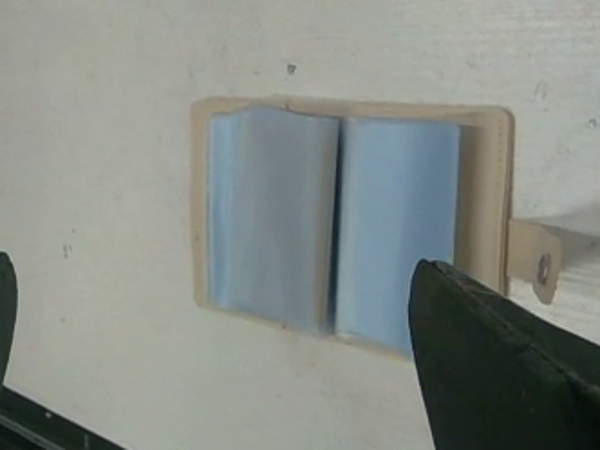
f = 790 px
<question>Point 304,318 closer than 7 inches to the lens? True or false?</question>
<answer>false</answer>
<question>At what distance from the camera does point 230,109 appear? Round it.</question>
<answer>about 15 inches</answer>
<question>camera to point 353,391 longer than camera to point 91,129? True or false?</question>
<answer>false</answer>
<question>the depth at point 468,355? Round it.</question>
<answer>about 5 inches</answer>
